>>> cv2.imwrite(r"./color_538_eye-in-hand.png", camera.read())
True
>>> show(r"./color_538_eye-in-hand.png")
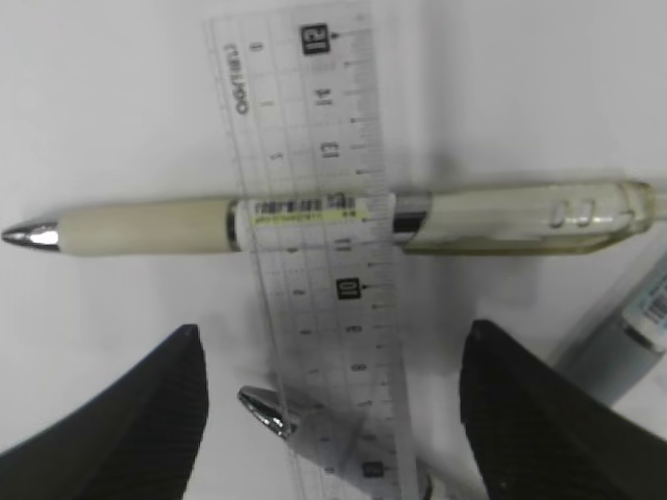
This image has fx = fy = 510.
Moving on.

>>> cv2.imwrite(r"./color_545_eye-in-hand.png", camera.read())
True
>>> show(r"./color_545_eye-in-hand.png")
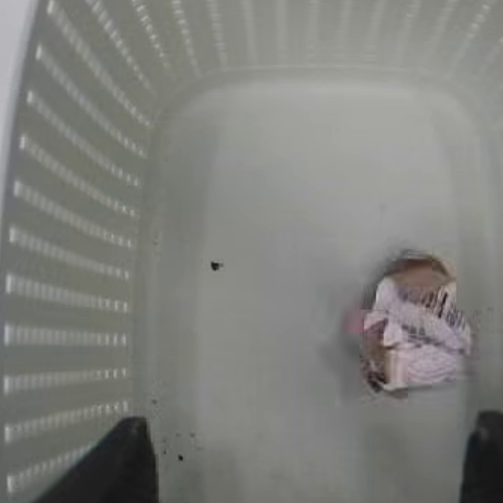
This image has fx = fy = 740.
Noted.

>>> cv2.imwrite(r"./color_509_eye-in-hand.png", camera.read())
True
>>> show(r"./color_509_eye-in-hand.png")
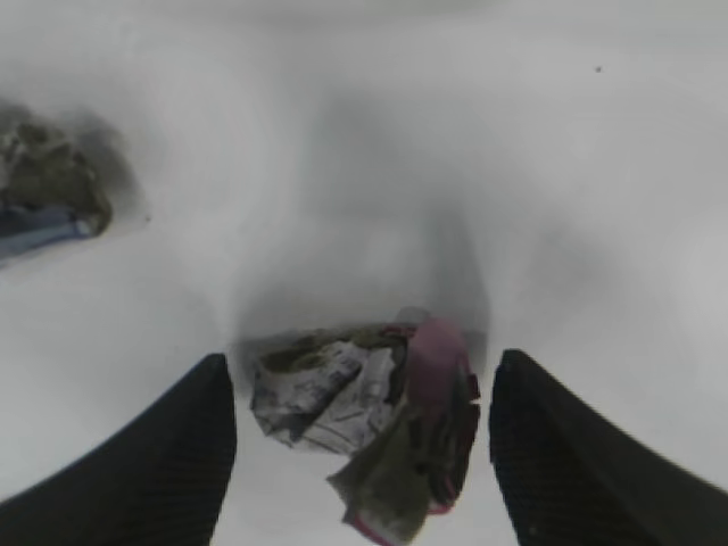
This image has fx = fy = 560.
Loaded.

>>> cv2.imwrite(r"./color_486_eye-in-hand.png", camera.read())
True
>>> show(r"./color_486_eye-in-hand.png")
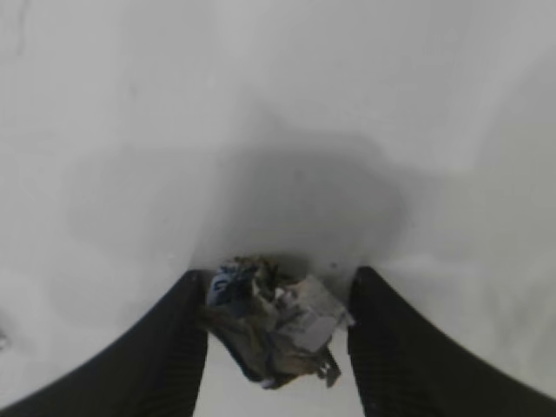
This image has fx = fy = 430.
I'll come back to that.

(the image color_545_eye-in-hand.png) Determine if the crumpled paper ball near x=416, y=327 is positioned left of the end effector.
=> No
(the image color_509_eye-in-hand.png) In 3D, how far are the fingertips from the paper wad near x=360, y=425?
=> Approx. 1.2 cm
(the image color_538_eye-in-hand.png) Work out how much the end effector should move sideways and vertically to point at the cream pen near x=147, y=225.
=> Left 3.9 cm / up 2.9 cm
